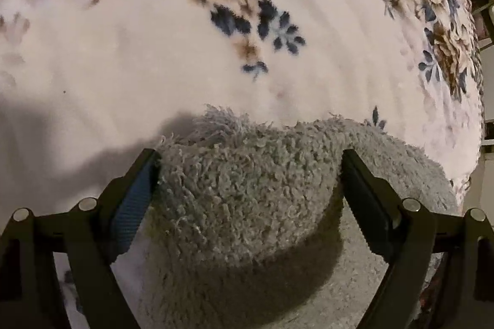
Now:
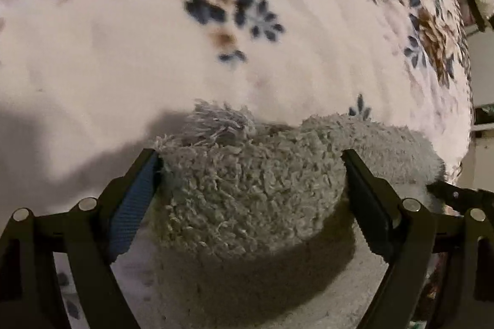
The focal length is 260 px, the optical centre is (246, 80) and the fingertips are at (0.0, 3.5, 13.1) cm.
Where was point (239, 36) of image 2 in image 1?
[262, 47]
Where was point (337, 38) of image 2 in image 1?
[355, 51]
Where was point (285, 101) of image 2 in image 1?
[305, 113]
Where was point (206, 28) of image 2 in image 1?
[230, 39]
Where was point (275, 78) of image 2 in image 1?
[296, 90]
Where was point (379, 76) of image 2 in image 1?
[395, 91]
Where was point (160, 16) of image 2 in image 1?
[185, 25]
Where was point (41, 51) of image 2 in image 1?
[66, 53]
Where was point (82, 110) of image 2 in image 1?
[104, 113]
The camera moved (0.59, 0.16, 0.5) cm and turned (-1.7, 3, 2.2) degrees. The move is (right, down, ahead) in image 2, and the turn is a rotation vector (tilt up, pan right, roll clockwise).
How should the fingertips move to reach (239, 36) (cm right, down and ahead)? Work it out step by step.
Same point in image 1: (262, 47)
Lens distortion: small
With the camera's turn undone = (262, 47) rotated by (1.7, -3, -2.2) degrees = (247, 39)
Shift in x = 247 − 239 = 8 px, too small to triangulate
Depth ≈ 18.3 cm
Right of the camera = (x − centre x) × depth / focal length = (239 − 246) × 18.3 / 260 = -0.5 cm
Down from the camera = (y − centre y) × depth / focal length = (36 − 80) × 18.3 / 260 = -3.1 cm
From the fingertips = (right, down, depth) − fingertips = (-0.5, -3.1, 18.3) − (0.0, 3.5, 13.1) = (-0.5, -6.6, 5.2) cm
Between the fingers? no
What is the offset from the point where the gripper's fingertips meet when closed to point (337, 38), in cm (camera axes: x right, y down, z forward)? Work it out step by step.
Same point in image 1: (355, 51)
Lens distortion: small
With the camera's turn undone = (355, 51) rotated by (1.7, -3, -2.2) degrees = (338, 40)
Shift in y = 40 − 38 = 2 px, too small to triangulate
Depth ≈ 23.3 cm
Right of the camera ≈ 8.5 cm
Down from the camera ≈ -4.0 cm
From the fingertips = (right, down, depth) − fingertips = (8.5, -4.0, 23.3) − (0.0, 3.5, 13.1) = (8.5, -7.5, 10.2) cm
Between the fingers? no
